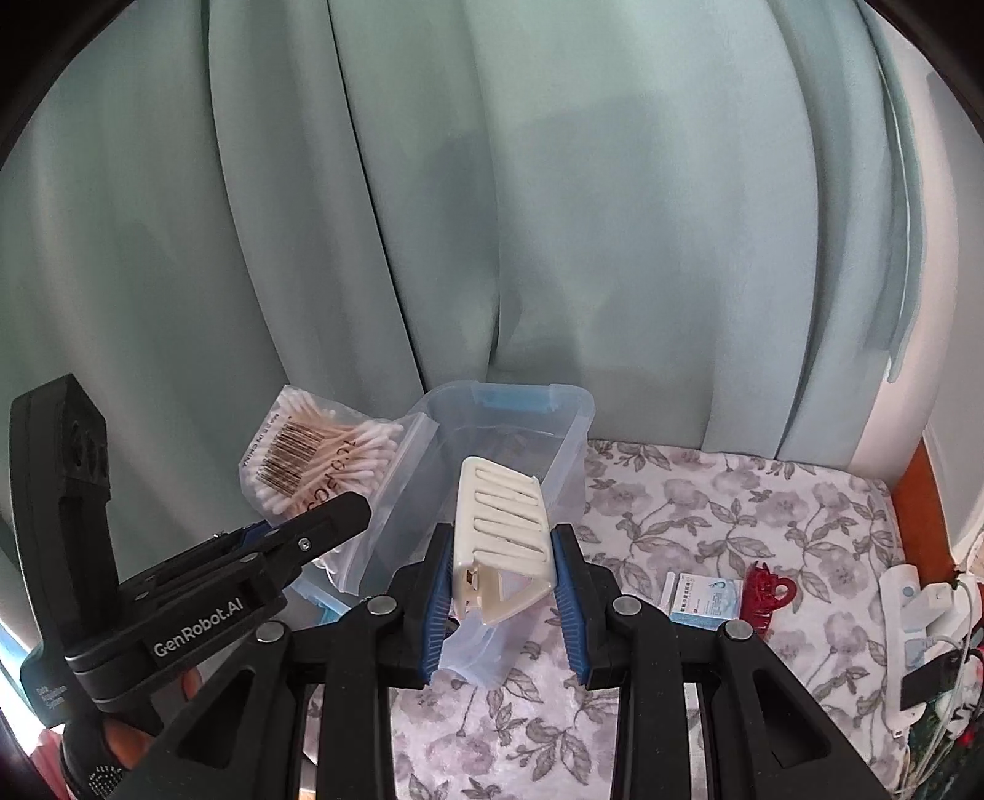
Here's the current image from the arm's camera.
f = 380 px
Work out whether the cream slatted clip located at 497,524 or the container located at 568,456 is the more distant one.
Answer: the container
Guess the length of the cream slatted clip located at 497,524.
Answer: 54 mm
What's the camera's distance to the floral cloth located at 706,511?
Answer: 409 mm
